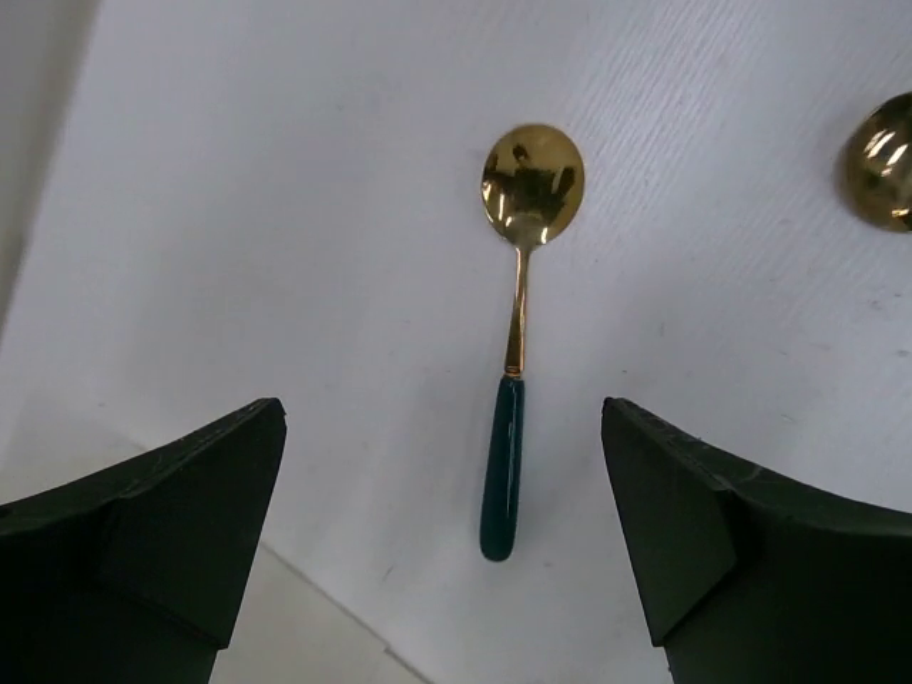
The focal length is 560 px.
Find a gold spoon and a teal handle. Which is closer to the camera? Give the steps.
Gold spoon: pixel (878, 156), depth ≈ 18.4 cm
Teal handle: pixel (505, 456), depth ≈ 24.3 cm
Compare the depths: 18.4 < 24.3
Closer: gold spoon
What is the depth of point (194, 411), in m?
0.297
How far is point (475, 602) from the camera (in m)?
0.265
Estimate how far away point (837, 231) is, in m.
0.198
